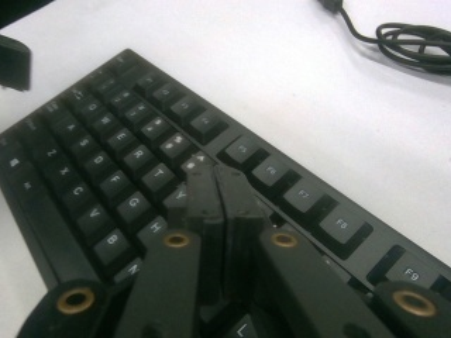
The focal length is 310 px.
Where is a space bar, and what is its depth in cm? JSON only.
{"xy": [71, 266], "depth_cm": 14.2}
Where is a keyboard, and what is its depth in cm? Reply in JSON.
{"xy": [93, 159], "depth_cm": 17.4}
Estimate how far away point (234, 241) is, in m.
0.075
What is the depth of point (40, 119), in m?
0.209
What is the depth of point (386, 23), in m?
0.209
